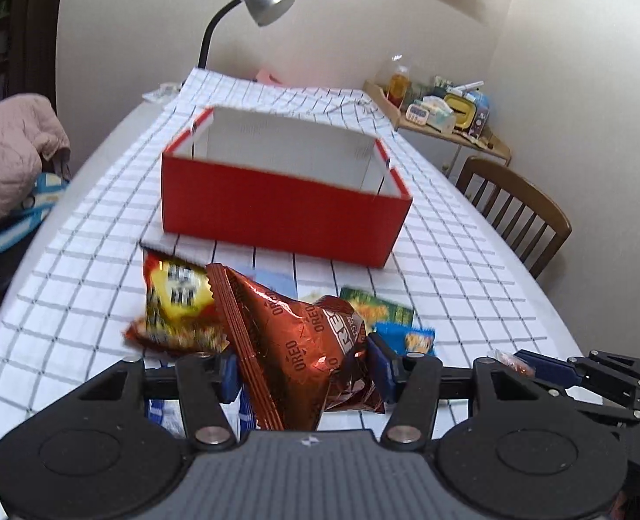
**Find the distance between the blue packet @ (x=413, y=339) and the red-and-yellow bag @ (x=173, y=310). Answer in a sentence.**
It comes to 21.0 cm.

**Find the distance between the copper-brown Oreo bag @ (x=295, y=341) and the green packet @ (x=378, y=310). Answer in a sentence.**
It comes to 23.6 cm.

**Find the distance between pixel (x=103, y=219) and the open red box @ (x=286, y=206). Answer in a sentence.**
It comes to 24.7 cm.

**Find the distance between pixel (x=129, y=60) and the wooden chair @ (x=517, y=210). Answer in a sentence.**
It comes to 154.4 cm.

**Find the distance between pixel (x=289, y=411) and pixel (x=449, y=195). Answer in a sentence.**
It comes to 67.3 cm.

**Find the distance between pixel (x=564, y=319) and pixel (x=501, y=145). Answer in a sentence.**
It comes to 76.8 cm.

